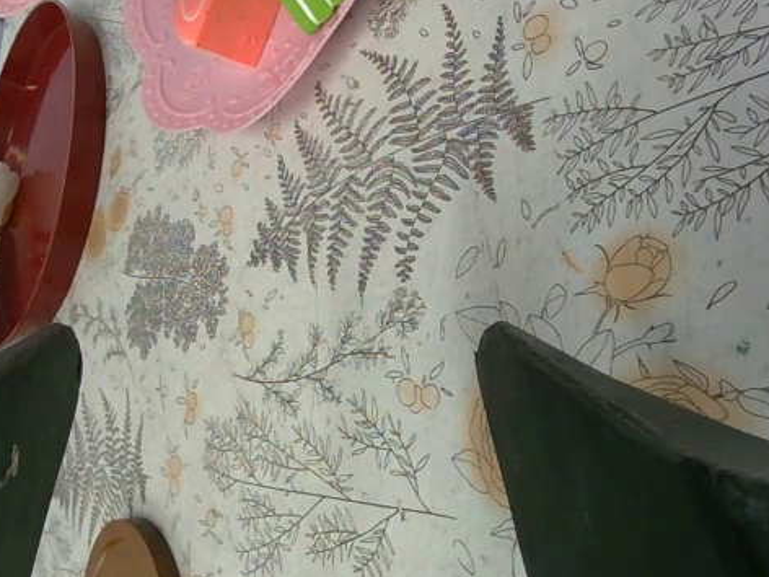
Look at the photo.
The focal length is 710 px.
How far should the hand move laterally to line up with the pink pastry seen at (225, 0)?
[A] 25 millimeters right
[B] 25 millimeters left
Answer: [B] 25 millimeters left
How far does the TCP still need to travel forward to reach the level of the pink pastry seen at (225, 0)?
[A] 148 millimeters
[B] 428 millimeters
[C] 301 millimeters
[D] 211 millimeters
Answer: [D] 211 millimeters
